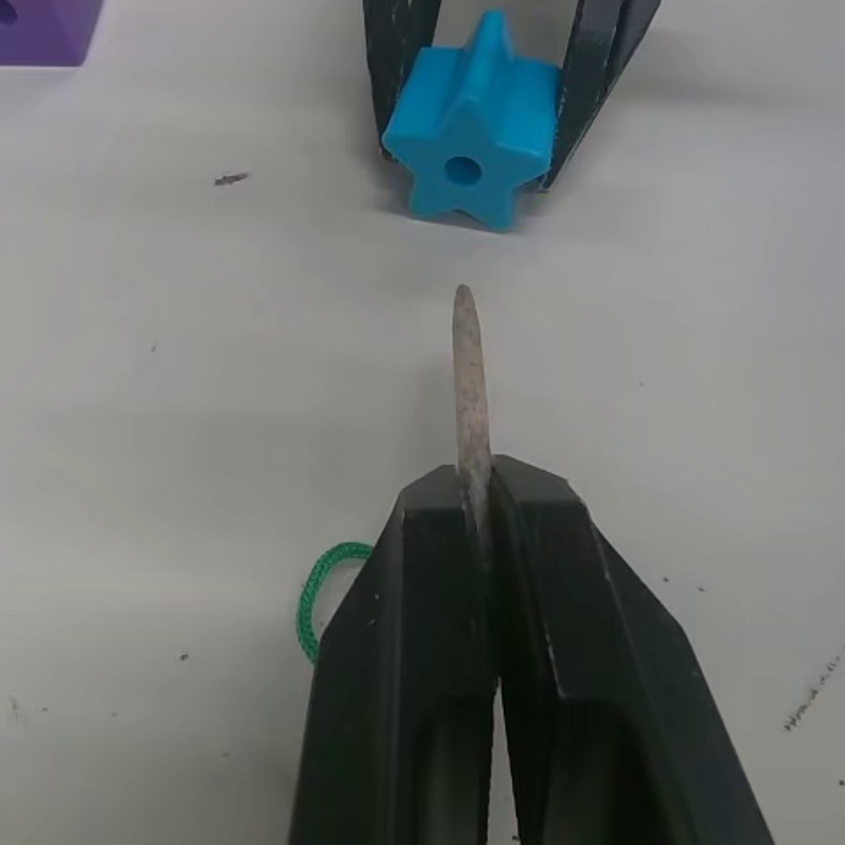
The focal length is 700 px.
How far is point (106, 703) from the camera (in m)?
0.11
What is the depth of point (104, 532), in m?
0.12
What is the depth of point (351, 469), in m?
0.12
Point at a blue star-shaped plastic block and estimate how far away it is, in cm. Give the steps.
Position in the image: (474, 118)
Edge pixels: (440, 214), (510, 45)
Size in the image = √((510 − 440)² + (214 − 45)²) = 183 px
Actual size ≈ 3.6 cm
Distance = focal length × actual size / size in the image = 700 × 3.6 / 183 = 13.8 cm
